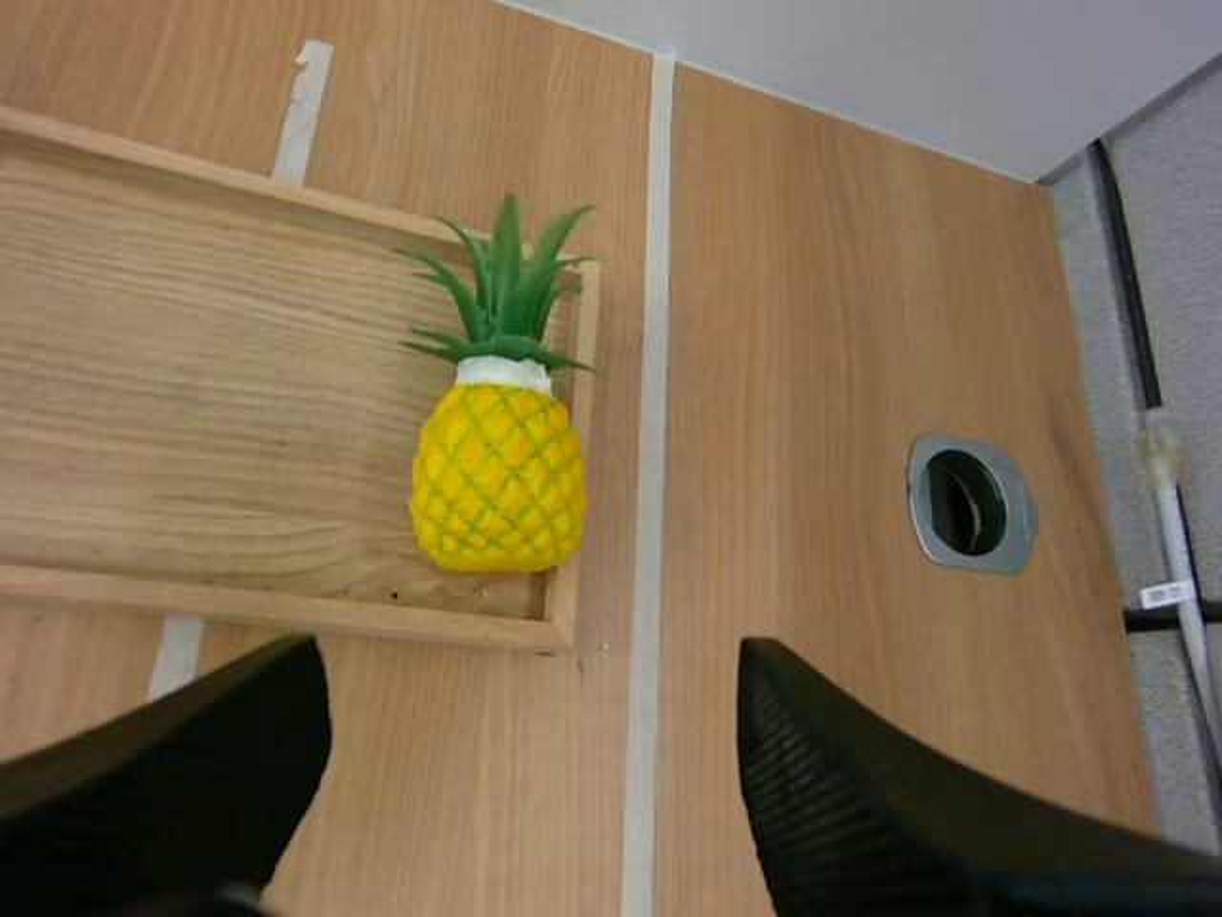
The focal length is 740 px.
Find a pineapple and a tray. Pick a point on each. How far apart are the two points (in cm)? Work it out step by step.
Pineapple: at (499, 472), depth ≈ 22.8 cm
Tray: at (214, 400), depth ≈ 26.0 cm
Difference in the image plane ≈ 10.9 cm
Depth difference = 26.0 − 22.8 = 3.2 cm
Straight-line distance = √(difference in the image plane² + depth difference²) = √(10.9² + 3.2²) = 11.4 cm
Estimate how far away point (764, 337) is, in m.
0.361
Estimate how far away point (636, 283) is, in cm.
34.5
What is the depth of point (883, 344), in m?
0.385
